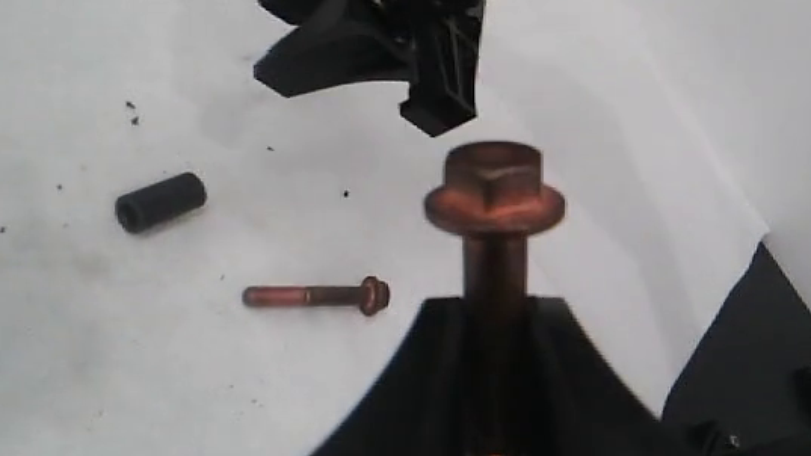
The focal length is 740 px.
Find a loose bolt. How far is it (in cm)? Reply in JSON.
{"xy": [317, 295], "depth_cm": 35.7}
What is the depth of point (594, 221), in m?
0.569
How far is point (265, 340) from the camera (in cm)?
33.7
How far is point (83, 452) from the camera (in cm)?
26.9
